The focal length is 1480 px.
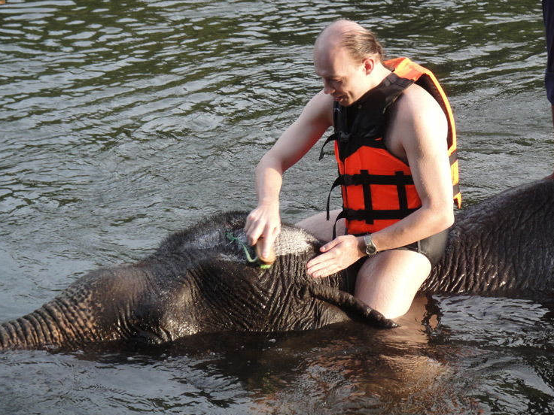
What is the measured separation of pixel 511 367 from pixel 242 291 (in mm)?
1629

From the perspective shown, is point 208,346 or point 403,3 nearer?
point 208,346

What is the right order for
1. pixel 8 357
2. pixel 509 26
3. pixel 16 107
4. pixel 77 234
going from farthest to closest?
pixel 509 26
pixel 16 107
pixel 77 234
pixel 8 357

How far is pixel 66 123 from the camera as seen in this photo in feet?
55.9

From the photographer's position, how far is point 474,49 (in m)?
21.1

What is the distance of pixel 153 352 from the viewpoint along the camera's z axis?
8677 millimetres

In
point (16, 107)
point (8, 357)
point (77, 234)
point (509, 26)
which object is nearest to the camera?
point (8, 357)

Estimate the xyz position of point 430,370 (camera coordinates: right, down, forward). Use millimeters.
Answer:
(883, 935, 8516)

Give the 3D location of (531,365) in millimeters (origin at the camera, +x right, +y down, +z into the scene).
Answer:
(1468, 913, 8556)

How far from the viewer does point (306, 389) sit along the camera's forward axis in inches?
323

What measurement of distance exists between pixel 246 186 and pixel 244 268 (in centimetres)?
546

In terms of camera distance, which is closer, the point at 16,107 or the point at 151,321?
the point at 151,321

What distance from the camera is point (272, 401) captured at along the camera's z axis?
26.3ft

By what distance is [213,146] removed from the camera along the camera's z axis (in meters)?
16.0

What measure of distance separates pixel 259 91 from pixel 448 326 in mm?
9490

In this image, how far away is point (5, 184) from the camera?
1437 centimetres

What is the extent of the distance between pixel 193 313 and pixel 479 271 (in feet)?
7.49

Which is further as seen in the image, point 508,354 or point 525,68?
point 525,68

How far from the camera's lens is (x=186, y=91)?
18711 mm

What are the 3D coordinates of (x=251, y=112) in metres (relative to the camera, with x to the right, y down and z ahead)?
(-0.31, -1.13, 17.59)

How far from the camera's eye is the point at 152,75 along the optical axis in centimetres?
1956

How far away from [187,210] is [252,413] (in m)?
5.57

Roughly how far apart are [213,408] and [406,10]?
16808 mm
